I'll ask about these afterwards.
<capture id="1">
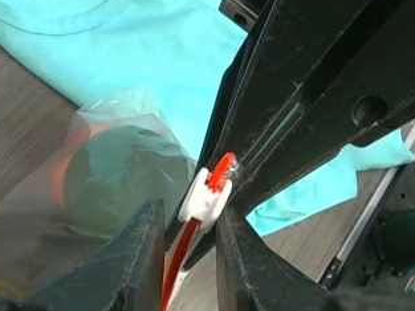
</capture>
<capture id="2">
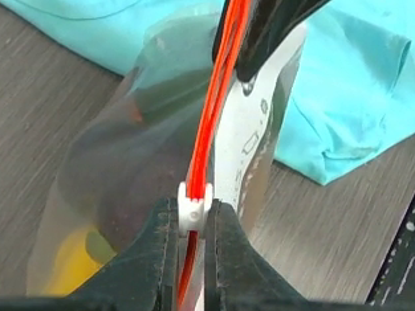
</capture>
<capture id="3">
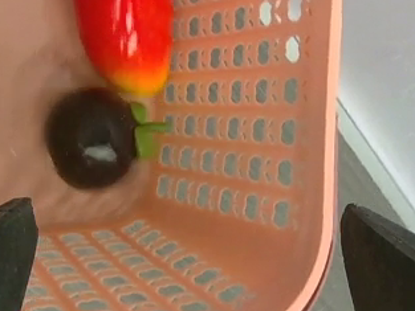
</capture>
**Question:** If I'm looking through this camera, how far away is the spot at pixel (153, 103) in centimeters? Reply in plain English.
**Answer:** Roughly 37.6 centimeters from the viewpoint.

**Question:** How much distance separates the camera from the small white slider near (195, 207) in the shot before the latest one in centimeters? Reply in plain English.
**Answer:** Depth: 13.9 centimeters.

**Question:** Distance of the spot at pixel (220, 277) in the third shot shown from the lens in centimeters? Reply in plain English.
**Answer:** About 28.1 centimeters from the camera.

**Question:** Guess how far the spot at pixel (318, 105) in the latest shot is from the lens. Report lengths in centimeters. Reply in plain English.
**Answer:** Roughly 26.1 centimeters.

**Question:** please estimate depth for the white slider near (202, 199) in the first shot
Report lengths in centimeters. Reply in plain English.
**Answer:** Roughly 15.3 centimeters.

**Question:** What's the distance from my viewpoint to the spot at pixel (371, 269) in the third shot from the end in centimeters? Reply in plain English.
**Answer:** 52.2 centimeters or so.

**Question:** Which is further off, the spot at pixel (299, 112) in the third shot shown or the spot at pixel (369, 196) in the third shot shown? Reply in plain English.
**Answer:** Looks like the spot at pixel (369, 196) in the third shot shown.

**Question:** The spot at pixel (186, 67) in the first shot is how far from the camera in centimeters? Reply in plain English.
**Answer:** Its depth is about 47.5 centimeters.

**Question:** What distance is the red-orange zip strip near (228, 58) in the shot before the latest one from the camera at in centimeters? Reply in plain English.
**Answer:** Approximately 15.0 centimeters.

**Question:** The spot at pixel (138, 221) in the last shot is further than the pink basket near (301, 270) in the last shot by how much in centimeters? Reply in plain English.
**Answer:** My estimate is 10.7 centimeters.

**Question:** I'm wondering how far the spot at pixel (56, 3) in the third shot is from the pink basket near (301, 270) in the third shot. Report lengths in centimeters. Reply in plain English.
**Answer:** Roughly 22.8 centimeters.

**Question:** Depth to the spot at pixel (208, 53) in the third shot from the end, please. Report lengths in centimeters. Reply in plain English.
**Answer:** It's 48.8 centimeters away.

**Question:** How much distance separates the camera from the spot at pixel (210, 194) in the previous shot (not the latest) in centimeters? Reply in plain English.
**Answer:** Roughly 14.5 centimeters from the viewpoint.

